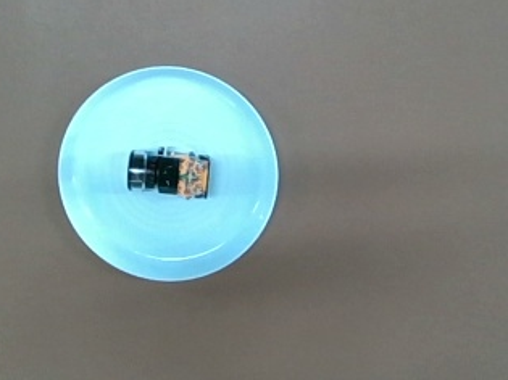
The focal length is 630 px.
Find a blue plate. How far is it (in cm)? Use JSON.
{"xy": [155, 237], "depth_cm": 54.7}
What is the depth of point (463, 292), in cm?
57.0
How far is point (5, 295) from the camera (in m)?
0.558
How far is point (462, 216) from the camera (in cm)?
55.6
